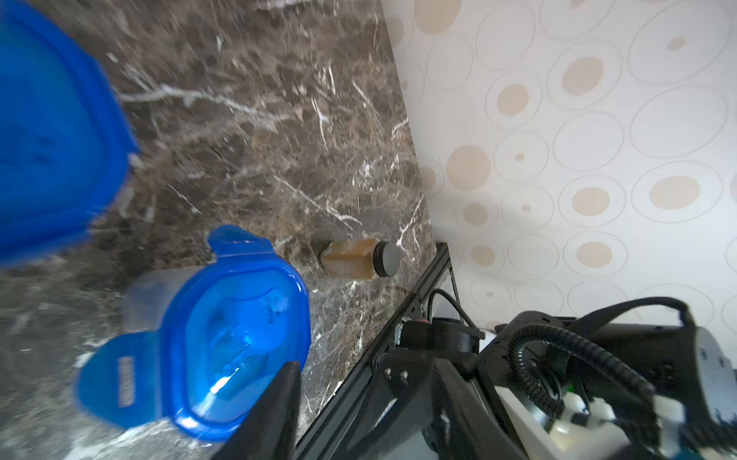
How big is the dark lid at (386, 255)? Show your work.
Real span ≈ 4.0 cm
Endpoints: (386, 241), (387, 276)
Span in pixels = √((387 − 386)² + (276 − 241)²) = 35 px
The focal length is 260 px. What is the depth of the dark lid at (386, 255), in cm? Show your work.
Distance = focal length × real span / span in pixels = 260 × 4.0 / 35 = 29.7 cm
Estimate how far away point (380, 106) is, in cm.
51.8
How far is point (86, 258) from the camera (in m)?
0.19
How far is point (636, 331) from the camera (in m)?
0.16
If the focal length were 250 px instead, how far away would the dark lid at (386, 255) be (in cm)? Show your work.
Distance = focal length × real span / span in pixels = 250 × 4.0 / 35 = 28.6 cm
